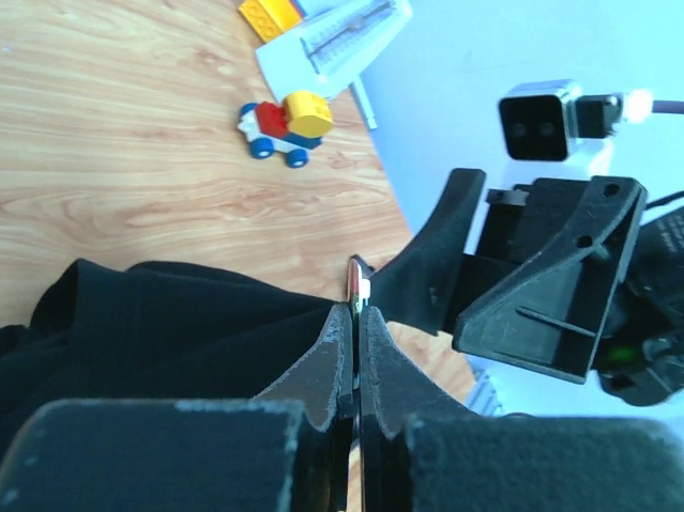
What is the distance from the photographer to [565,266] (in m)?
0.199

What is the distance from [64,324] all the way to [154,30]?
13.56 inches

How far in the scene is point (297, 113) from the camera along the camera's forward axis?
51.7 cm

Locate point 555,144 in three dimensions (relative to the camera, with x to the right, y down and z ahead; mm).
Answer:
(123, -64, 262)

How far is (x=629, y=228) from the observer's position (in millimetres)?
210

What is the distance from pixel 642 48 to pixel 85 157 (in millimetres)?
760

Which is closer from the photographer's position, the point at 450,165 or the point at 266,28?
the point at 266,28

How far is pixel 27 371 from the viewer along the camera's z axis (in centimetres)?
24.8

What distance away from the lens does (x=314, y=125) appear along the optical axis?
0.542m

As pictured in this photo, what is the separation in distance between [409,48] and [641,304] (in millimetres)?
706

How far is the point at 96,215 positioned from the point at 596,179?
0.340 metres

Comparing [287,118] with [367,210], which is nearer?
[287,118]

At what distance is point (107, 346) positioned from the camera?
0.850ft

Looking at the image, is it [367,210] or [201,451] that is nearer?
[201,451]

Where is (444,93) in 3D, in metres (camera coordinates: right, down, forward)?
(0.187, -0.295, 0.832)

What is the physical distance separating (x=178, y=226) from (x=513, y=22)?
659 mm

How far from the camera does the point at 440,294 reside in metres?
0.263

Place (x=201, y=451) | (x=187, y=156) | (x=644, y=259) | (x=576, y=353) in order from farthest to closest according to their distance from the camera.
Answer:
(x=187, y=156), (x=644, y=259), (x=576, y=353), (x=201, y=451)

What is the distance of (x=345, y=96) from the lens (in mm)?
837

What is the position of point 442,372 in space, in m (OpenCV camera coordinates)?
(0.160, 0.185, 0.726)

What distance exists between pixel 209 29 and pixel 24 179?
0.337 meters

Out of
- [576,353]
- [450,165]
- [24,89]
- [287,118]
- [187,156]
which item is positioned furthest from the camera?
[450,165]

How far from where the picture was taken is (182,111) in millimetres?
476
